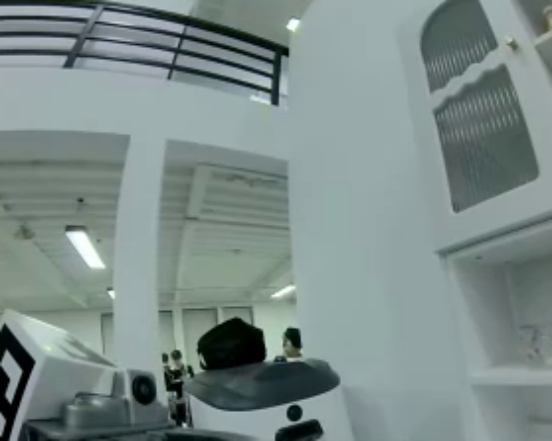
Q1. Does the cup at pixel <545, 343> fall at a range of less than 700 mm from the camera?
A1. yes

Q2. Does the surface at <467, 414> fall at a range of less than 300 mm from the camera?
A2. no

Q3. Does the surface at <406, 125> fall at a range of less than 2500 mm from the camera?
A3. yes

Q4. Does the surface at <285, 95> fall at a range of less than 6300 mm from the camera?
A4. yes

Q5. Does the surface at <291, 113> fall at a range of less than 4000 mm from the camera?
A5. yes

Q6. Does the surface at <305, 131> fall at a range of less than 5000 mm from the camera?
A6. yes

